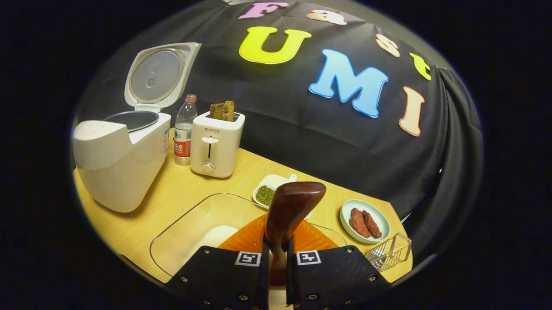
| distance camera to the spoon seen at x=288, y=211 | 7.4cm |
| camera depth of the spot at pixel x=226, y=193 | 32.1cm |
| the spoon seen at x=288, y=211–the spot at pixel x=329, y=223 distance | 31.4cm |
| farther-by the spot at pixel x=176, y=103 vs the spot at pixel x=329, y=223 | 26.4cm |
| closer one (the spot at pixel x=297, y=115, the spot at pixel x=192, y=168) | the spot at pixel x=192, y=168 |
| the spot at pixel x=275, y=111 depth | 57.2cm |
| distance from camera to the spot at pixel x=291, y=154 | 62.8cm |
